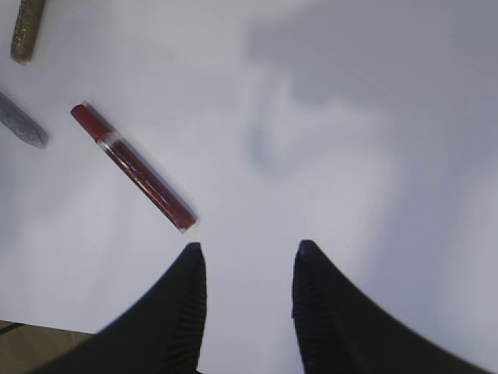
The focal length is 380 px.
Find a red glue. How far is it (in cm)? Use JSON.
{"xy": [134, 167], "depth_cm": 29.7}
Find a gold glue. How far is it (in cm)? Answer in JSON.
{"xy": [27, 26], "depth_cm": 30.2}
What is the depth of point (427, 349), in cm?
6.6
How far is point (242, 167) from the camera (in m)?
0.282
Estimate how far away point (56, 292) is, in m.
0.358
